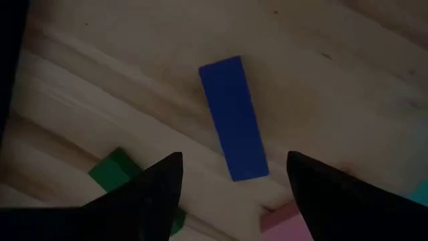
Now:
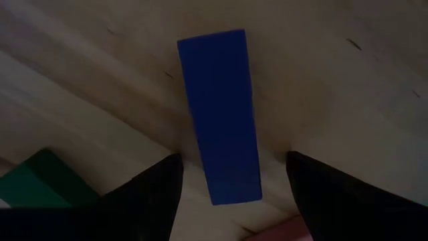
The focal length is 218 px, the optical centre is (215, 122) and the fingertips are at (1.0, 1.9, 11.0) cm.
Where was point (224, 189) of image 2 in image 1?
[240, 168]
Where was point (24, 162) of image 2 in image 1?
[106, 157]
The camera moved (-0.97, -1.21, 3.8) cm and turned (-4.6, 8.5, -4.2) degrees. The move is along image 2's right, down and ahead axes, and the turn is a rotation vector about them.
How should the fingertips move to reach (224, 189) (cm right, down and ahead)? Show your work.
Match in image 1: (240, 168)
Lens distortion: small
Without the rotation = (240, 168) rotated by (4.6, -8.5, 4.2) degrees = (205, 150)
Disparity in y = 150 − 189 = -39 px
Pixels from centre = 150 − 122 = 28 px
Depth = (focal length × move down − pixels from centre × move ahead) / disparity = (218 × (-1.21) − 28 × 3.8) / (-39) = (-263.78 − 106.4) / (-39) = -370.18 / (-39) = 9.5 cm
Right of the camera = (x − centre x) × depth / focal length = (224 − 215) × 9.5 / 218 = 0.4 cm
Down from the camera = (y − centre y) × depth / focal length = (189 − 122) × 9.5 / 218 = 2.9 cm
Offset = (right, down, depth) − fingertips = (0.4, 2.9, 9.5) − (1.0, 1.9, 11.0) = (-0.6, 1.0, -1.5) cm
Between the fingers? yes
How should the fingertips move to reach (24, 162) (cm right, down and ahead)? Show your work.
Match in image 1: (106, 157)
Lens distortion: small
Without the rotation = (106, 157) rotated by (4.6, -8.5, 4.2) degrees = (61, 132)
Disparity in x = 61 − 24 = 37 px
Pixels from centre = 61 − 215 = -154 px
Depth = (focal length × move right − pixels from centre × move ahead) / disparity = (218 × (-0.97) − (-154) × 3.8) / 37 = (-211.46 − (-585.2)) / 37 = 373.74 / 37 = 10.1 cm
Right of the camera ≈ -9.0 cm
Down from the camera ≈ 1.9 cm
Offset = (right, down, depth) − fingertips = (-9.0, 1.9, 10.1) − (1.0, 1.9, 11.0) = (-10.0, 0.0, -0.9) cm
Between the fingers? no
